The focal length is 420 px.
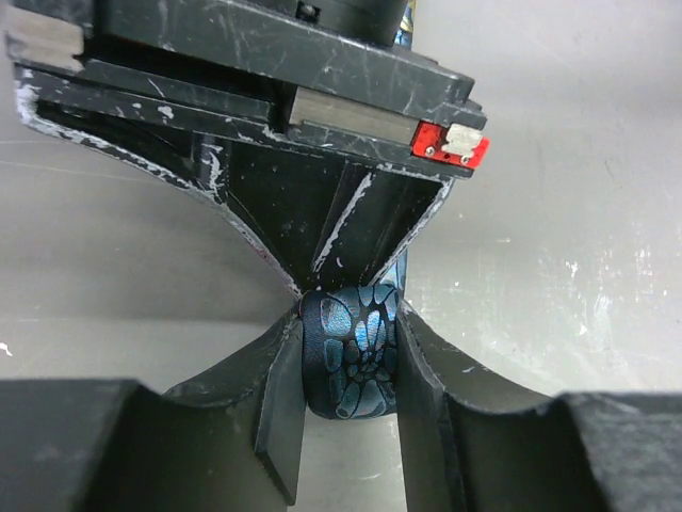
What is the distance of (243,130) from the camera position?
0.089 meters

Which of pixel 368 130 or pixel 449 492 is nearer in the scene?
pixel 449 492

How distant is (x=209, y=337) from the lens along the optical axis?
0.164 meters

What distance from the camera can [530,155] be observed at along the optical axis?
0.209m

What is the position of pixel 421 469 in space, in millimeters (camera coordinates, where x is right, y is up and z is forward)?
(15, -44, 85)

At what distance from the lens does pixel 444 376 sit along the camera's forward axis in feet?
0.266

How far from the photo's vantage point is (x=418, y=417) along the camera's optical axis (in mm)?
89

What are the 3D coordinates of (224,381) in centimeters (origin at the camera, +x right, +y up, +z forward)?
(-2.3, -2.4, 7.9)

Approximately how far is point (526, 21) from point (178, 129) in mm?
221

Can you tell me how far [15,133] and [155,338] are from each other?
0.106 metres

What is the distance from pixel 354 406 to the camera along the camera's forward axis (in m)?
0.132

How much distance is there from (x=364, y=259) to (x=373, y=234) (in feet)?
0.034

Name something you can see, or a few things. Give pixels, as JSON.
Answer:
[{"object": "blue tie", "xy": [352, 373]}]

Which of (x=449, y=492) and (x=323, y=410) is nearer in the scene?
(x=449, y=492)

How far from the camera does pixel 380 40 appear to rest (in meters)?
0.083

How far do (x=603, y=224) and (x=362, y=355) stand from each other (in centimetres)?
15.0

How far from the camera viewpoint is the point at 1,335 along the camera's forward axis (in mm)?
153

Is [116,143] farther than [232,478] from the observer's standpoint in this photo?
Yes
